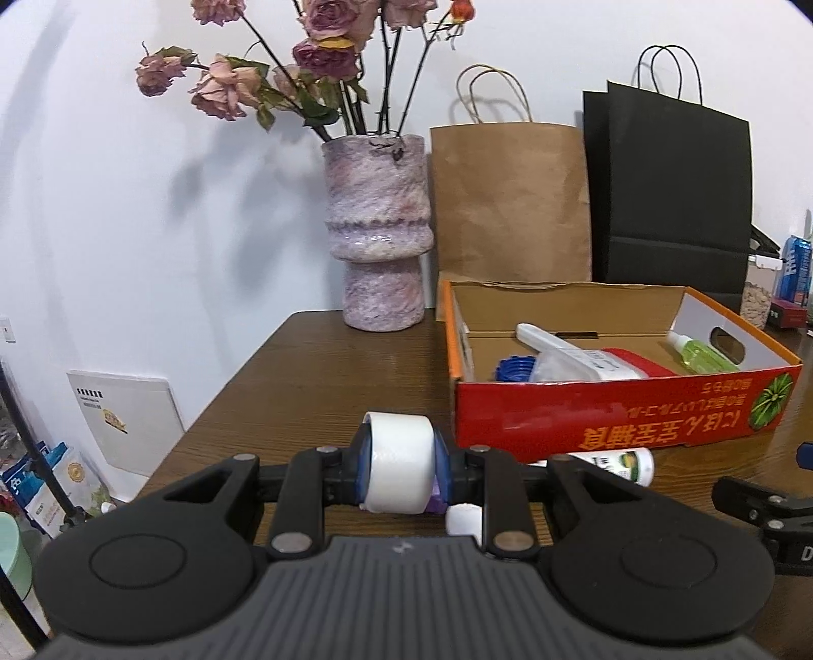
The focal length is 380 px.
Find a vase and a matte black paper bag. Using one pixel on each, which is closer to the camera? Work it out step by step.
Vase: at (379, 232), depth ≈ 42.1 cm
Matte black paper bag: at (667, 163), depth ≈ 36.0 cm
Comparison: 36.0 < 42.1
Closer: matte black paper bag
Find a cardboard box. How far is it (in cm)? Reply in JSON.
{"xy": [534, 420], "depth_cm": 22.7}
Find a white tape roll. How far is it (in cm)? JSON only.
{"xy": [402, 461], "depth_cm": 11.7}
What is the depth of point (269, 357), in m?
0.431
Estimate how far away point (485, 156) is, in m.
0.442
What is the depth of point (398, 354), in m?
0.425
